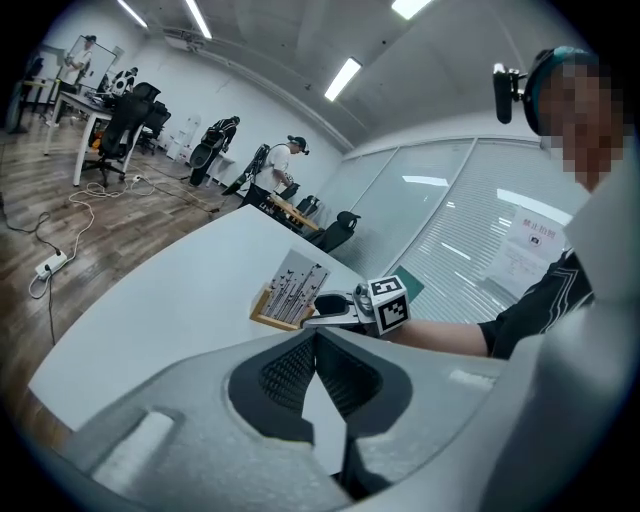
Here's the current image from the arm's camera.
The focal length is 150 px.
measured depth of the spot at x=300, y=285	0.24 m.
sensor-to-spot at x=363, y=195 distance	1.95 m.
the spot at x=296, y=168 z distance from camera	3.75 m.
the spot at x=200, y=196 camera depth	2.23 m.
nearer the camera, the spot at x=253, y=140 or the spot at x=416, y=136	The spot at x=416, y=136.
